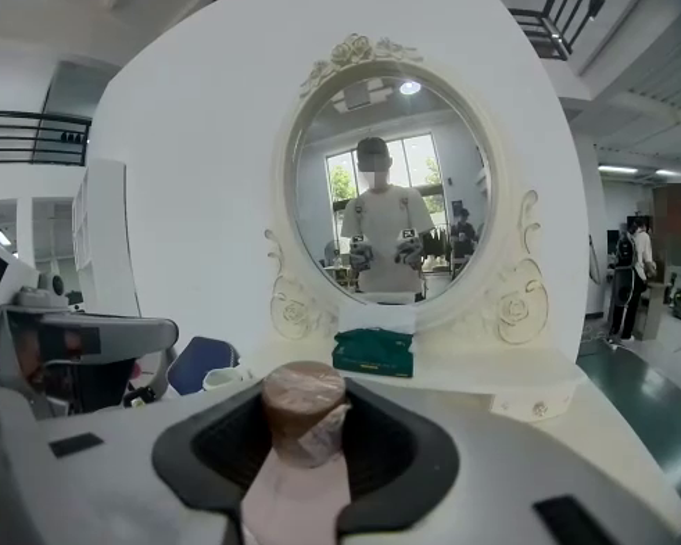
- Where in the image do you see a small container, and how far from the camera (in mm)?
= column 300, row 412, 69 millimeters
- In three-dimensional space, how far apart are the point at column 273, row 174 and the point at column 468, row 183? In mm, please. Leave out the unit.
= 445
